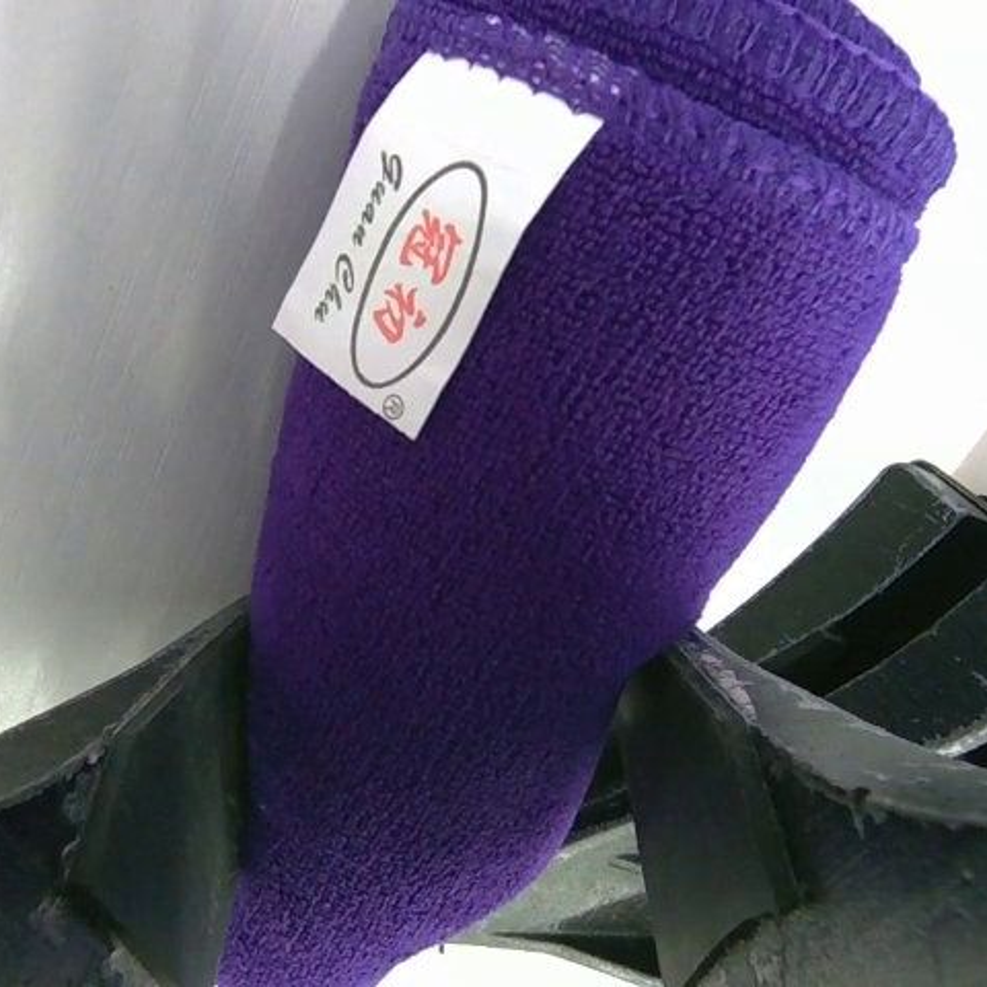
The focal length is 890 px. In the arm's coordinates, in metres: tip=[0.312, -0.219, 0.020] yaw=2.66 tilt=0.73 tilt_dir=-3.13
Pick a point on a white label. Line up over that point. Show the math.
White label: pixel (432, 235)
Going straight down, the gripper lands at: (434, 607)
Error right in the image ≈ -0.014 m
Error up in the image ≈ 0.070 m
Image right, in the arm's axes = (cos(yaw), sin(yaw)) = (cos(2.66), sin(2.66)) = (-0.886, 0.463)
Image up, in the arm's axes = (-sin(yaw), cos(yaw)) = (-0.463, -0.886)
Move = error right × image right + error up × image up = -0.014 × (-0.886, 0.463) + 0.070 × (-0.463, -0.886) = (-0.020, -0.069) m
Goal = tip + move = (0.312, -0.219) + (-0.020, -0.069) = (0.292, -0.288) m
Distance to move = √((-0.020)² + (-0.069)²) = 0.072 m
Already lined up (within 0.02 m)? 0.072 ≥ 0.02, so no
